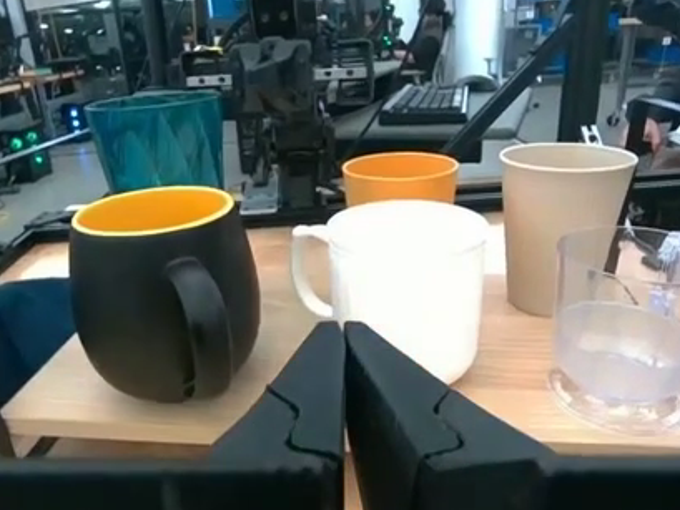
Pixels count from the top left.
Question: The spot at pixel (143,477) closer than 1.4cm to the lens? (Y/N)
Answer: N.

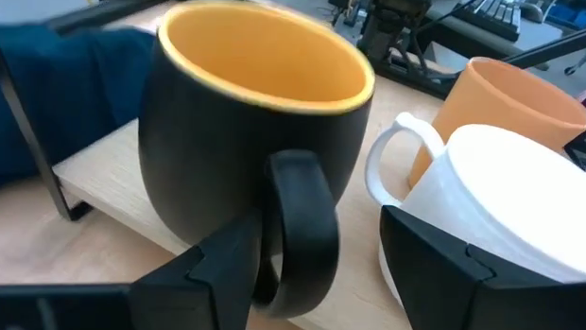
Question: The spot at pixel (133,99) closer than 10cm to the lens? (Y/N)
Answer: N.

